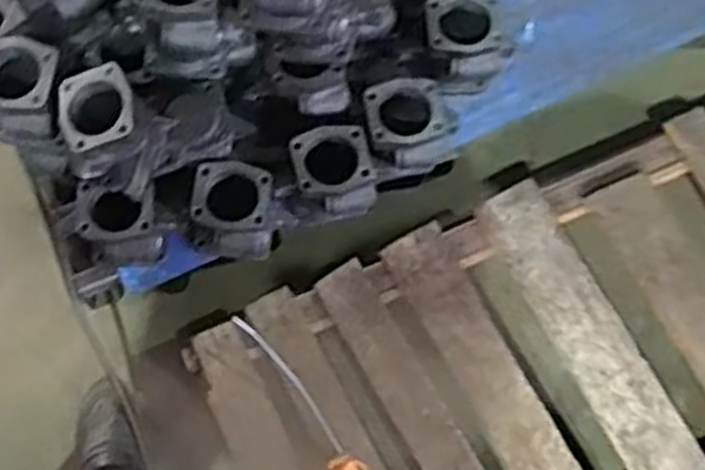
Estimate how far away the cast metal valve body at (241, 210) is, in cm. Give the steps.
Opposite edges: (236, 160), (236, 260)
Physical span ≈ 14.1 cm
Apparent span = 260 - 160 = 100 px
Focal length ≈ 860 px
Distance = focal length × physical span / apparent span = 860 × 14.1 / 100 = 121.3 cm
